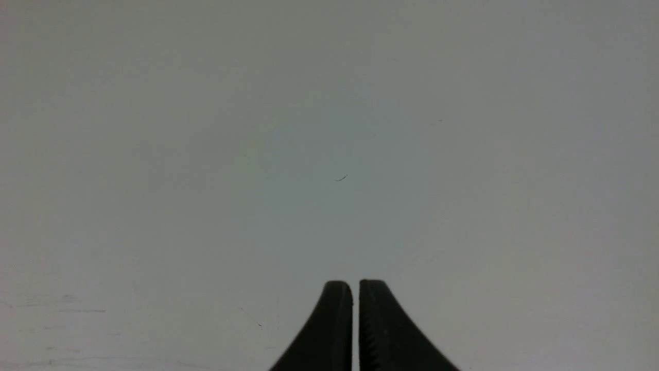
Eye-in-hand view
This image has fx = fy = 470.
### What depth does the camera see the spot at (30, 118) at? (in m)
0.310

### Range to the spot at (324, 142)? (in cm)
30.7

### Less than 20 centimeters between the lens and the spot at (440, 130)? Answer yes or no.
no

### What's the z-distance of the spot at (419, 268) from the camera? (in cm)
30.7

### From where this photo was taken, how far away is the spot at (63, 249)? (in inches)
12.5

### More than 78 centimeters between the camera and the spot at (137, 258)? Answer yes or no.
no

